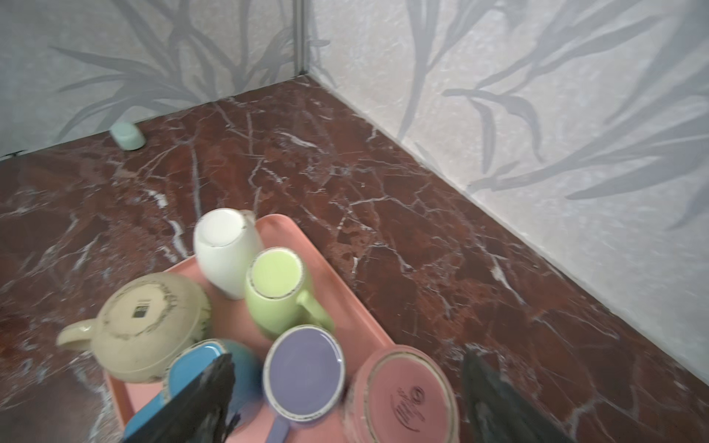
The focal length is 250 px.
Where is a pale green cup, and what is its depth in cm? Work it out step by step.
Pixel: (127, 136)
Opposite edges: (118, 122), (136, 149)
Size in pixels = √((136 - 118)² + (149 - 122)²) = 32 px
True size ≈ 5.7 cm
Depth = focal length × true size / size in pixels = 250 × 5.7 / 32 = 44.5 cm
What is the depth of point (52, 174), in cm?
41.7
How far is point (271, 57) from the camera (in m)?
0.70
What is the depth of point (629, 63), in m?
0.31
